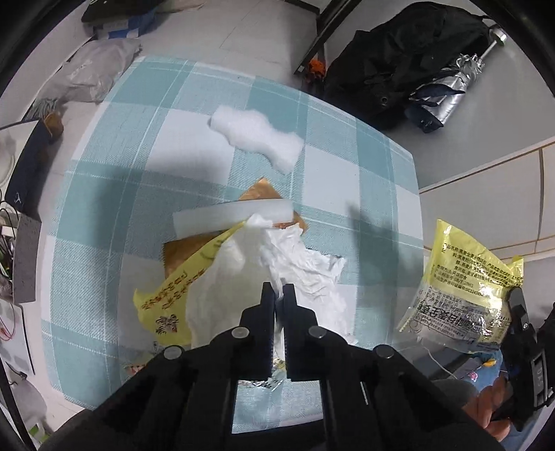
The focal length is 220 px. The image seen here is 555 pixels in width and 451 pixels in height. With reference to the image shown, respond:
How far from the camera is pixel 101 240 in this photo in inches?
4.89

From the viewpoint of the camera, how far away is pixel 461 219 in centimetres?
39.8

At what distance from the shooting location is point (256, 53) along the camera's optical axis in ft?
2.632

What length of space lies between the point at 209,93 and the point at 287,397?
1.005ft

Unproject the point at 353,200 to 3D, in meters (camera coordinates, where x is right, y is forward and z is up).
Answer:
(0.083, 0.224, 0.027)

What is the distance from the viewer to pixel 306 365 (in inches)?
2.51

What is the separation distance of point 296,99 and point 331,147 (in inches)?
2.84

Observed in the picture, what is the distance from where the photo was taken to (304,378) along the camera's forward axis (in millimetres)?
60

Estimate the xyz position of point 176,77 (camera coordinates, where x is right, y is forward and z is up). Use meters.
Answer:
(-0.106, 0.173, 0.160)

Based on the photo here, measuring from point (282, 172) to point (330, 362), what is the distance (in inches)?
6.48

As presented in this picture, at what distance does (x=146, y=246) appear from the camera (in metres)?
0.139

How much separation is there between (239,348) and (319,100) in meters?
0.273

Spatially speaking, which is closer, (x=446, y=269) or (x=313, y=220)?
(x=446, y=269)

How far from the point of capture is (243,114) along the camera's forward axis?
16.9 centimetres

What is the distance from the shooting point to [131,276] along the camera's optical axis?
0.130 m

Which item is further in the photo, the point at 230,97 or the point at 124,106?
the point at 230,97

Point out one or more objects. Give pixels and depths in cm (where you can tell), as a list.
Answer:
- smooth white foam strip [221,218]: 16.1 cm
- yellow wrapper [172,297]: 11.1 cm
- checked tablecloth [137,174]: 14.5 cm
- crumpled white tissue paper [277,265]

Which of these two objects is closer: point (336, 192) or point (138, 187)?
point (138, 187)
